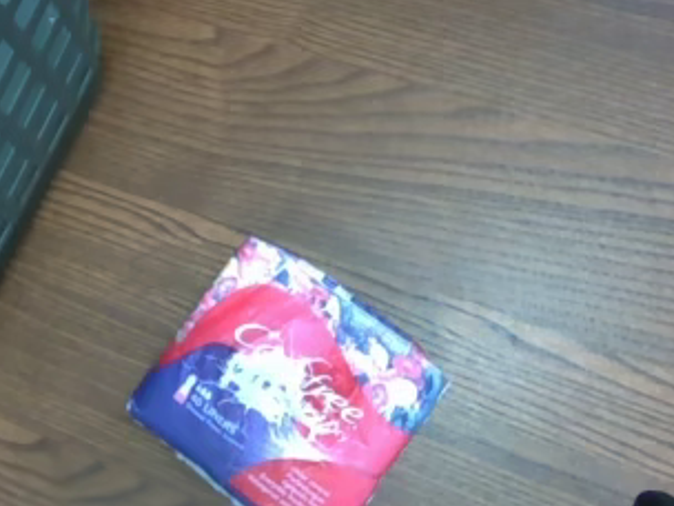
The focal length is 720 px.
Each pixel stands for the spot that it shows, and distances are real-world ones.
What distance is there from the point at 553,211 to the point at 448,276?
0.072m

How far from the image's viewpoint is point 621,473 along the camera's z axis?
1.371ft

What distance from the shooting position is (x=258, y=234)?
44.5 centimetres

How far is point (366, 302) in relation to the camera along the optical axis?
17.20 inches

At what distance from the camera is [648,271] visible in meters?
0.440

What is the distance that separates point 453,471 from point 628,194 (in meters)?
0.191

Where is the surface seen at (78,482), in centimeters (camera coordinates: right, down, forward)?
(-15.8, 14.0, 41.7)

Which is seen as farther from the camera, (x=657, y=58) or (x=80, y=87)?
(x=657, y=58)

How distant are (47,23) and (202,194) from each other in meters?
0.144

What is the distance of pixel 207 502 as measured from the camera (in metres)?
0.415

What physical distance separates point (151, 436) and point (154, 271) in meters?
0.101

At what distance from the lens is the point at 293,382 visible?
14.51 inches

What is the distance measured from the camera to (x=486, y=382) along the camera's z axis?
428 mm

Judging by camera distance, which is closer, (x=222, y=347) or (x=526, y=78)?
(x=222, y=347)

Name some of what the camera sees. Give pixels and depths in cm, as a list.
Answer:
- packet (293, 393): 36.7 cm

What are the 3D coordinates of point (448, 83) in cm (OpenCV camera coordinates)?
(6.7, -10.4, 46.2)

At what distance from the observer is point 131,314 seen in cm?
43.6
